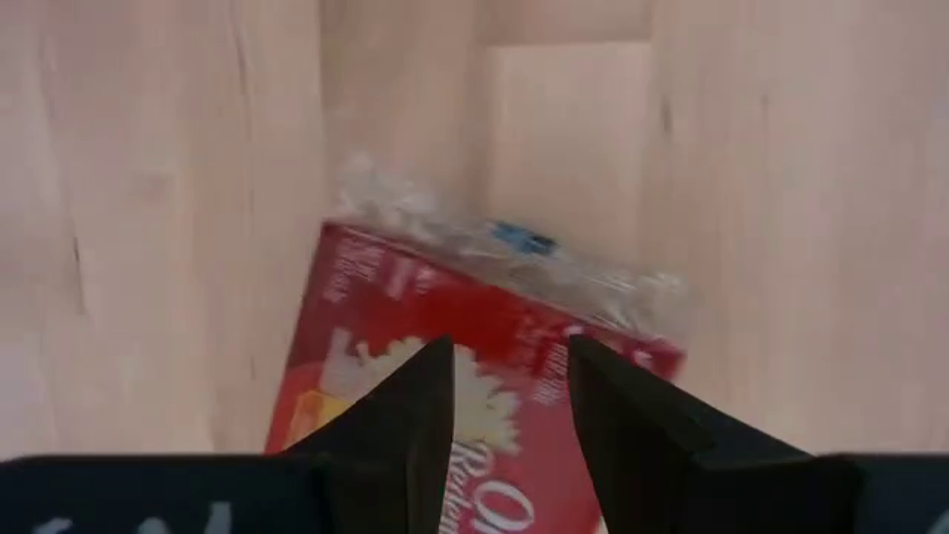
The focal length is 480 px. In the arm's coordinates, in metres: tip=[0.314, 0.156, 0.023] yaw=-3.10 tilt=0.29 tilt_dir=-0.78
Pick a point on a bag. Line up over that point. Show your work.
Bag: pixel (470, 384)
Going straight down, the gripper lands at: (524, 331)
Offset right in the picture: about -0.014 m
Offset up in the picture: about -0.015 m
Picture right, in the arm's axes = (cos(yaw), sin(yaw)) = (cos(-3.10), sin(-3.10)) = (-0.999, -0.042)
Picture up, in the arm's axes = (-sin(yaw), cos(yaw)) = (0.042, -0.999)
Move = offset right * picture right + offset up * picture up = -0.014 * (-0.999, -0.042) + (-0.015) * (0.042, -0.999) = (0.013, 0.016) m
Goal = tip + move = (0.314, 0.156) + (0.013, 0.016) = (0.327, 0.172) m
Distance to move = sqrt(0.013^2 + 0.016^2) = 0.021 m
Lined up before the move (within 0.02 m)? 0.021 >= 0.02, so no
